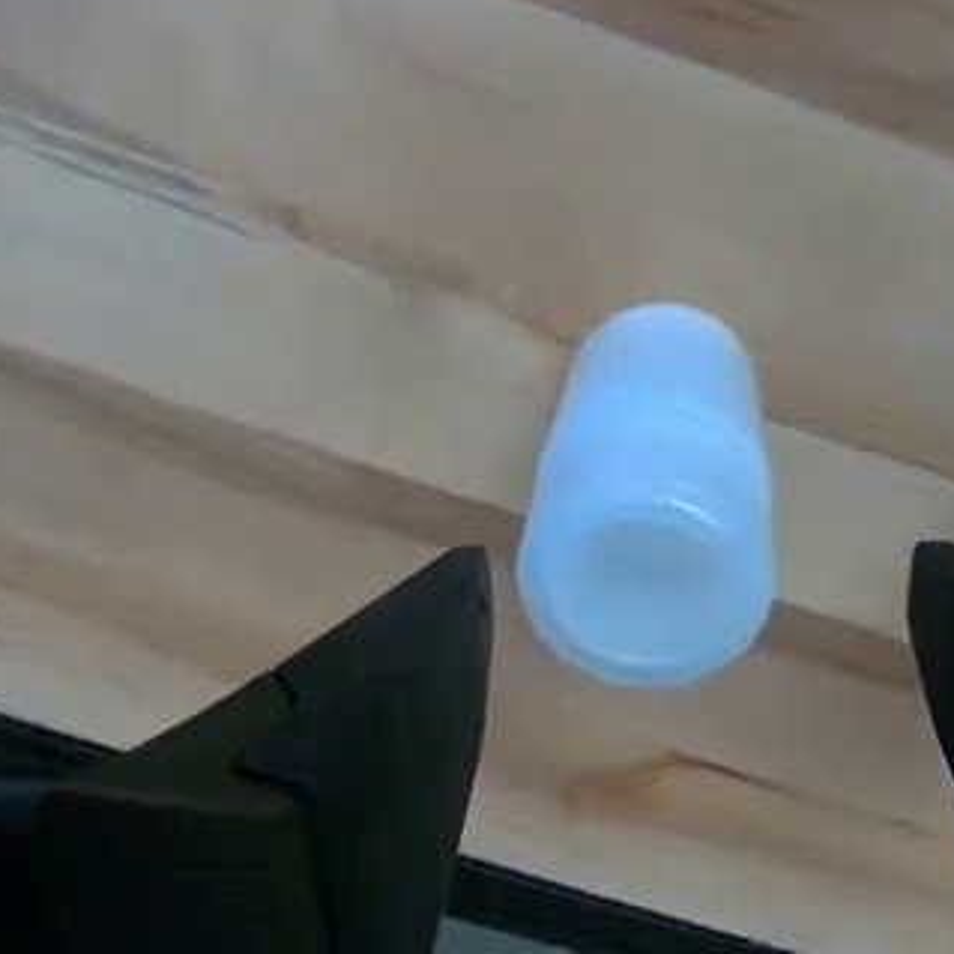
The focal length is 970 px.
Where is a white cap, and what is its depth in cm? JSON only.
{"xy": [647, 560], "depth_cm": 11.6}
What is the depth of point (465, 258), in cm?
16.5
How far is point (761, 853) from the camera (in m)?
0.220
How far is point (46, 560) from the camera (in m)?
0.198
